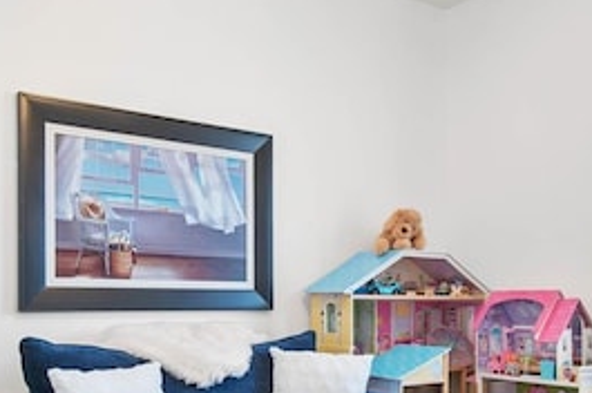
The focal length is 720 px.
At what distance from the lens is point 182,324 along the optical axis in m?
3.04

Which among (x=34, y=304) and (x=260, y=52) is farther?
(x=260, y=52)

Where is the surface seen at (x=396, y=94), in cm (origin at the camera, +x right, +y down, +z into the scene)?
(56, -54, 409)

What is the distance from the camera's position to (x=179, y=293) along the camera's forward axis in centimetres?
317

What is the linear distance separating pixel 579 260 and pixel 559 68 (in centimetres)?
95

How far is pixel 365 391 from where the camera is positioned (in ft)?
9.32

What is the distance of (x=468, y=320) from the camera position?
3.83 m

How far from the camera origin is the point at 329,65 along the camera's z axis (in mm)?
3852

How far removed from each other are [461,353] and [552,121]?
127 cm

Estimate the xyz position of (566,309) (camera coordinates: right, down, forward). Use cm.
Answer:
(123, 52, 321)

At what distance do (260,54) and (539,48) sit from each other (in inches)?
54.8

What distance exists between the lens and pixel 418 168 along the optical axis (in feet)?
13.5

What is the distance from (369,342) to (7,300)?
170 centimetres

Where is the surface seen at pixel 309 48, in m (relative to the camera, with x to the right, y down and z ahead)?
(0.07, -0.72, 3.79)

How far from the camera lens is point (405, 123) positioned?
4.10 meters

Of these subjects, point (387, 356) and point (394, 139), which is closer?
point (387, 356)

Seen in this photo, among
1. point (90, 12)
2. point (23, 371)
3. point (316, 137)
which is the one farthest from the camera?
point (316, 137)

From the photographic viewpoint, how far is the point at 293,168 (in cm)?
364

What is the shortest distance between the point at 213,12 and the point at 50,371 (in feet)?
6.01

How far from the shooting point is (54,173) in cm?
293

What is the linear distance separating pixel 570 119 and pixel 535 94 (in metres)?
0.26

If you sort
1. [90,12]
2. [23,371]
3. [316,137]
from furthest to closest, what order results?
[316,137], [90,12], [23,371]

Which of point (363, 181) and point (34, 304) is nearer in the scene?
point (34, 304)
